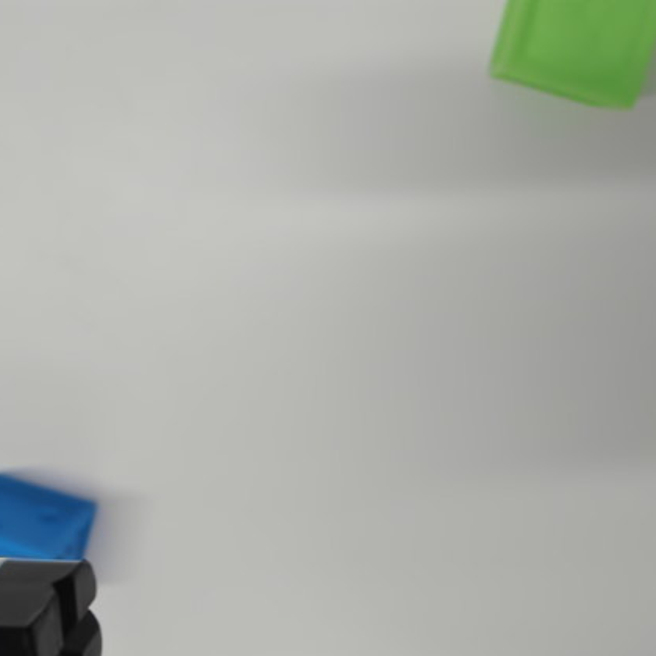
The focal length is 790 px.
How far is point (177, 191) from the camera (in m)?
0.36
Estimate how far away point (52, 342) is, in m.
0.39
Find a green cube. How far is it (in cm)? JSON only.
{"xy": [583, 50], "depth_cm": 29.8}
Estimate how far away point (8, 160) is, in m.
0.36
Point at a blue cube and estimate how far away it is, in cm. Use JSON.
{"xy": [11, 516], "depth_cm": 38.3}
